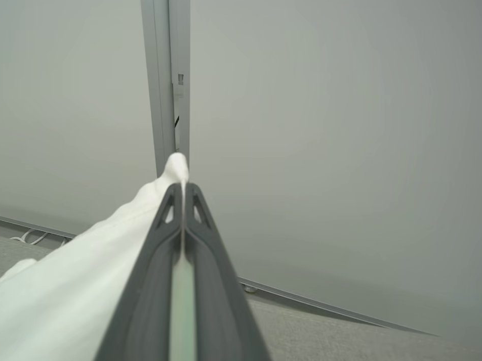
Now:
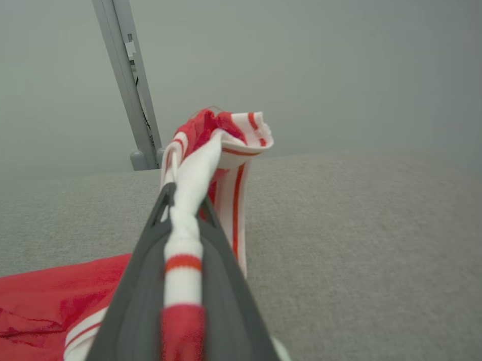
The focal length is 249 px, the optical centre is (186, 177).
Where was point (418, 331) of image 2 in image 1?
out of view
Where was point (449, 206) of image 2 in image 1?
out of view
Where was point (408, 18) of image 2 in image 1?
out of view
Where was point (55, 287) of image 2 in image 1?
out of view
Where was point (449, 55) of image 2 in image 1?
out of view
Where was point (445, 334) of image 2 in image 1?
out of view
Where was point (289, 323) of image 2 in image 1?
out of view
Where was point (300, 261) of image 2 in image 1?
out of view
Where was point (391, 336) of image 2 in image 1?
out of view
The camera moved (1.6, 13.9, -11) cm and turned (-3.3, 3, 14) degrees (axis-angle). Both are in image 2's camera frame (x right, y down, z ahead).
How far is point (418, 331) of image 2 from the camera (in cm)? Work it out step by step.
In image 1: out of view, so can't triangulate
Depth by eye ≈ 13.9 cm
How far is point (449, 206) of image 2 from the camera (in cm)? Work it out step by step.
In image 1: out of view, so can't triangulate
Depth by eye ≈ 21.3 cm
